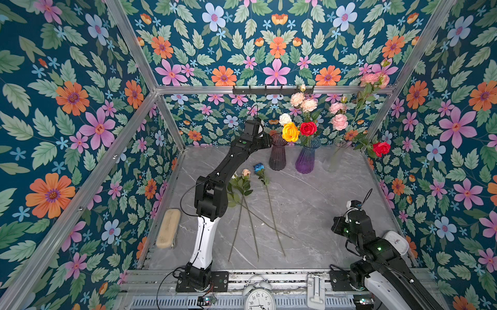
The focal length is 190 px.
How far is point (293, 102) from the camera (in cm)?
88.9
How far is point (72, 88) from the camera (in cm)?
56.4
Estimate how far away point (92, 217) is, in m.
0.630
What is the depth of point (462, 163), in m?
0.651
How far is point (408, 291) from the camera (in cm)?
48.4
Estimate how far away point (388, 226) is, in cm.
90.3
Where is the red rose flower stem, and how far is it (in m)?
(376, 150), 0.714 m
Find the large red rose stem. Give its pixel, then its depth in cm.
(308, 129), 69.4 cm
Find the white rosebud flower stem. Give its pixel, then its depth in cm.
(284, 118), 74.4 cm
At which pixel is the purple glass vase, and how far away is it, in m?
(305, 162), 1.020 m
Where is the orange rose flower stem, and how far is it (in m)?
(290, 132), 0.700 m
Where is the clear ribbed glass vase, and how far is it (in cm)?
(336, 157), 102.7 cm
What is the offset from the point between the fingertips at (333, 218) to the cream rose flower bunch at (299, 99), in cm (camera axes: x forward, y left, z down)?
5.3, 13.8, -53.8
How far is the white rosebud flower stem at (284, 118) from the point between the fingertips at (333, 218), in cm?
48.1
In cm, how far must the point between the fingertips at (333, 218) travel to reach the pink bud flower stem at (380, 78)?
66.7
